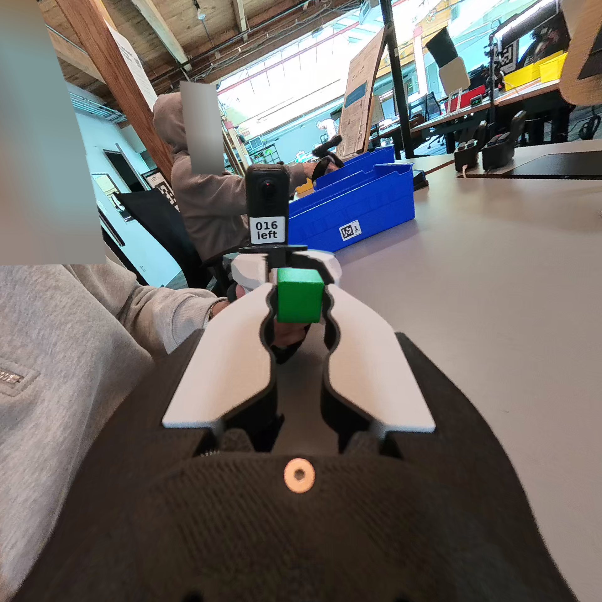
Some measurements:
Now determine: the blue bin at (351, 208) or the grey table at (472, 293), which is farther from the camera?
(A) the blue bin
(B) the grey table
(A) the blue bin
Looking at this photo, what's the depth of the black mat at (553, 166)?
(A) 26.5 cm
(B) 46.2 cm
(B) 46.2 cm
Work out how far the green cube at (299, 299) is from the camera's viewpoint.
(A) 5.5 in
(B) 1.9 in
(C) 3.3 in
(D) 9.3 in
(A) 5.5 in
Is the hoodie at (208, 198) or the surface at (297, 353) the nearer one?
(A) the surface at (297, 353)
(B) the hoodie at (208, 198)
(A) the surface at (297, 353)
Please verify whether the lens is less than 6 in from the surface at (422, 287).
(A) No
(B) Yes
(A) No
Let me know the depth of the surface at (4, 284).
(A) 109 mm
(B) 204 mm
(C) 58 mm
(B) 204 mm
